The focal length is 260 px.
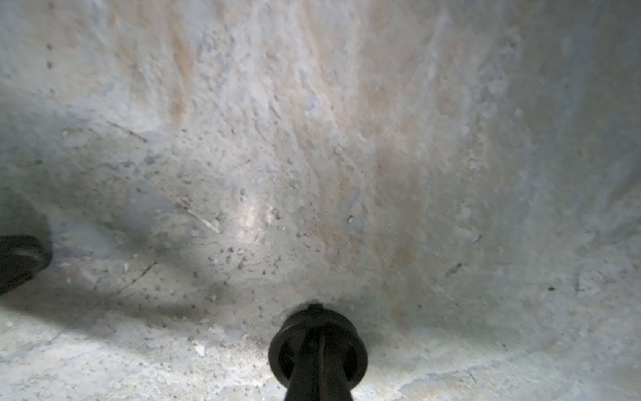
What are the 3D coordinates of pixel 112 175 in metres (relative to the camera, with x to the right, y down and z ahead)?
(-0.067, -0.007, 0.080)

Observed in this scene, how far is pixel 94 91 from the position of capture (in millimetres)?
73

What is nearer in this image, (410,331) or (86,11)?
(86,11)

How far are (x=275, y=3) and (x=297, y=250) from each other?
0.07 m

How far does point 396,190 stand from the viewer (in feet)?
0.27

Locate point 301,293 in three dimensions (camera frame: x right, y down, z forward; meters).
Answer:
(-0.007, 0.032, 0.094)

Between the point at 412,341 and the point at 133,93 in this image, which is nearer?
the point at 133,93

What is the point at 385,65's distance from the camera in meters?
0.07

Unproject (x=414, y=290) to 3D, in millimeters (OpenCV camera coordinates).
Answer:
(34, 30, 94)

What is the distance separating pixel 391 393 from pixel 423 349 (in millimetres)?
24

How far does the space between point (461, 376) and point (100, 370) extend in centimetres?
15.2

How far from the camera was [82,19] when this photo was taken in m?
0.07

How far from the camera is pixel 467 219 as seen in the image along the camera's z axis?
0.280ft

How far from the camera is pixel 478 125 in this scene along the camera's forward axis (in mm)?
76

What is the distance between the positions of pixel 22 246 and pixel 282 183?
9.1 cm

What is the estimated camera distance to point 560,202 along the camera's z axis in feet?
0.28

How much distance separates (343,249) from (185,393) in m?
0.10

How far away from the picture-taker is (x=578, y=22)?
0.224 ft

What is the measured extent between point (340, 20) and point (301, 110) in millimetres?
23

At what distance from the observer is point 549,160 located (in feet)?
0.26
